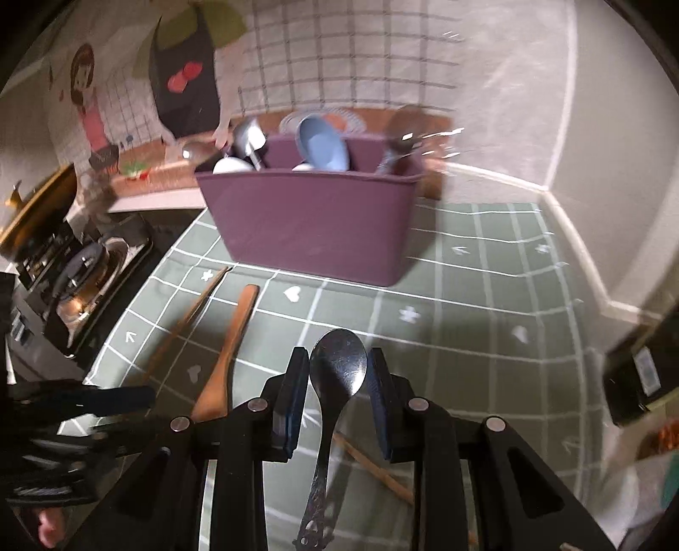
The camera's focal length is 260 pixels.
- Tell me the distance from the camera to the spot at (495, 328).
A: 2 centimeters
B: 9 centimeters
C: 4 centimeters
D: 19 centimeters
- D
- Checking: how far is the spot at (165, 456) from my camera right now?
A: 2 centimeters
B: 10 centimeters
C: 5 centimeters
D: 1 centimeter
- C
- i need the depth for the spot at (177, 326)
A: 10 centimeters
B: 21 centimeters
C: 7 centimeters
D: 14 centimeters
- B
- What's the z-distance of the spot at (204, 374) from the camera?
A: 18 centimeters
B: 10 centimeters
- A
